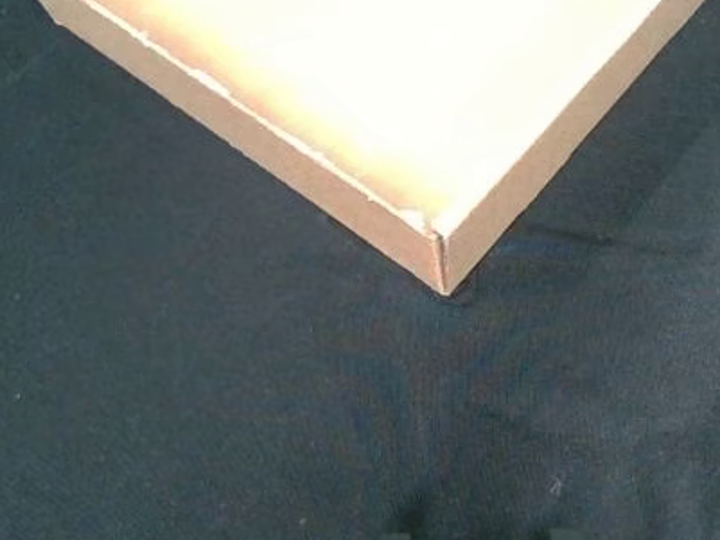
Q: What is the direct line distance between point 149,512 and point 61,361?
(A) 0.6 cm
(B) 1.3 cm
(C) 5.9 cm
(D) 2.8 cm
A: C
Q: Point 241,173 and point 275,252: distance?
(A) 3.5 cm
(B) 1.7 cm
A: A
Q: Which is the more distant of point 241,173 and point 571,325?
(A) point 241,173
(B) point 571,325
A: A
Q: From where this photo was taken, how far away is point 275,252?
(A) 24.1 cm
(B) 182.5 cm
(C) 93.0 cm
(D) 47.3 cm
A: A
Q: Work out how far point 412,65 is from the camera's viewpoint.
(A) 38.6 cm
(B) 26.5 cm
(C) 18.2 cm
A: B
